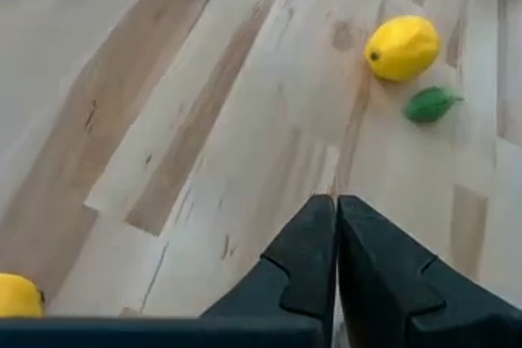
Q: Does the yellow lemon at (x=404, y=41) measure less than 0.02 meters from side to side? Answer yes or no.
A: no
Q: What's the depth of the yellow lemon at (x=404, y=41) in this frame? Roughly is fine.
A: The depth is 37 centimeters.
